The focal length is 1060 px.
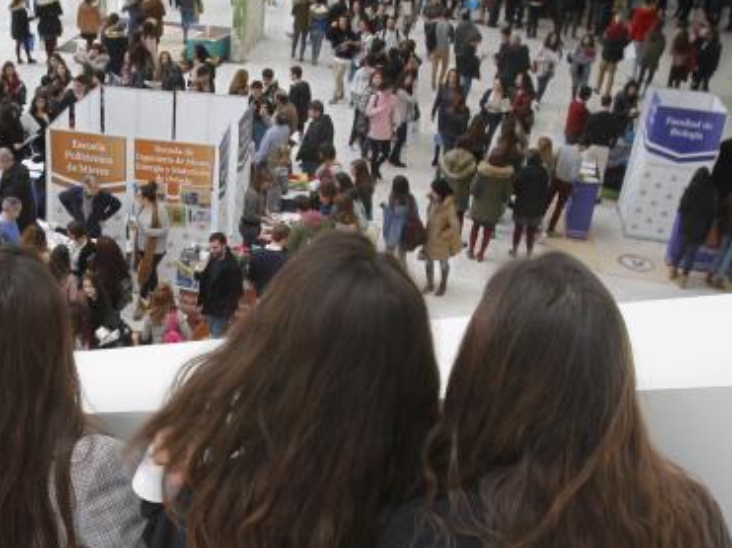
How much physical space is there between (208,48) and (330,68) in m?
2.21

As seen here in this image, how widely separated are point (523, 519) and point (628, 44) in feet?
60.3

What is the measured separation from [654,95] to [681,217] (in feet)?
4.42

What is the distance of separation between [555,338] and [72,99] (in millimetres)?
11299

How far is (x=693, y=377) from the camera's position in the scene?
67.7 inches

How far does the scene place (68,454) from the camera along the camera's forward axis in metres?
1.68

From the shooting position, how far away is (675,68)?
17965 millimetres

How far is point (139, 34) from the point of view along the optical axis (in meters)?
15.3

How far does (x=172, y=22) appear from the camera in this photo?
21521 mm

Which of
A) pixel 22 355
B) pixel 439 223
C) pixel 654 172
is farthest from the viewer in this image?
pixel 654 172

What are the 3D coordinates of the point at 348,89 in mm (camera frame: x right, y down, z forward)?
(-326, -2922, 17406)

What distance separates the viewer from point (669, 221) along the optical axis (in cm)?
1224

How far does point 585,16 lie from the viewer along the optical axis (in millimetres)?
22365

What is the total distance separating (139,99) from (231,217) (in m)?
1.95

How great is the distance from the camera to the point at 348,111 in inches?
654

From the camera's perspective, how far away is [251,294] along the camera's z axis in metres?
8.12

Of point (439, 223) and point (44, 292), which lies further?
point (439, 223)

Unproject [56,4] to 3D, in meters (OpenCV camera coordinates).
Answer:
(-5.19, -4.51, 17.72)

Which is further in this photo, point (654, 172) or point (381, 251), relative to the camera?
point (654, 172)

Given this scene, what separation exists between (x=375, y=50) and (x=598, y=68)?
5.39m

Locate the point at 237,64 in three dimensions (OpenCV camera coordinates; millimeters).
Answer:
(-2267, -3646, 18779)

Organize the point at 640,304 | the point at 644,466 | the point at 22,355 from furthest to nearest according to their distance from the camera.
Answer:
the point at 640,304 → the point at 22,355 → the point at 644,466

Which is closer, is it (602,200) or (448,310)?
(448,310)
